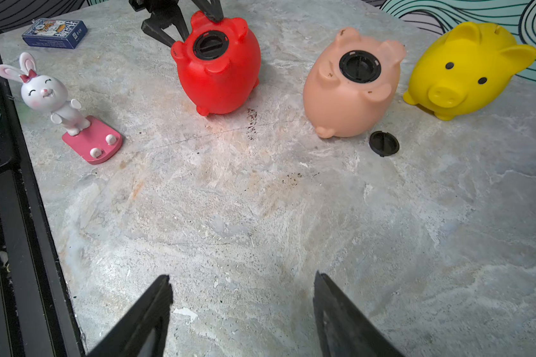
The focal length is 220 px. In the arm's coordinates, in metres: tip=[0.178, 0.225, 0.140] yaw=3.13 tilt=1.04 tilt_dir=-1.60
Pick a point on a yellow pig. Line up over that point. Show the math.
Yellow pig: at (464, 70)
Where the gripper would land: (234, 301)
Offset right in the image ≈ 0.275 m
Offset up in the image ≈ 0.221 m
Image right, in the arm's axes = (cos(yaw), sin(yaw)) = (cos(3.13), sin(3.13)) = (-1.000, 0.012)
Image up, in the arm's axes = (-sin(yaw), cos(yaw)) = (-0.012, -1.000)
Move = offset right × image right + offset up × image up = 0.275 × (-1.000, 0.012) + 0.221 × (-0.012, -1.000) = (-0.278, -0.218) m
New position = tip + move = (0.178, 0.225) + (-0.278, -0.218) = (-0.100, 0.007) m
Distance to move = √((-0.278)² + (-0.218)²) = 0.353 m
Lined up before the move (within 0.02 m)? 0.353 ≥ 0.02, so no
